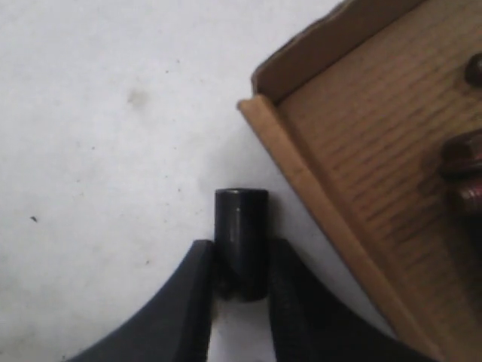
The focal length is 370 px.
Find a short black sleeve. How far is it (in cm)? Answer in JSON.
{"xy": [241, 226], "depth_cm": 11.1}
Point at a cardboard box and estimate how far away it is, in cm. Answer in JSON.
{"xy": [376, 128], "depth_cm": 12.4}
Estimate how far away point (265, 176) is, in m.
0.126
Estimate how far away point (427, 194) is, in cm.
12.4
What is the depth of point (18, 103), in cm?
12.8
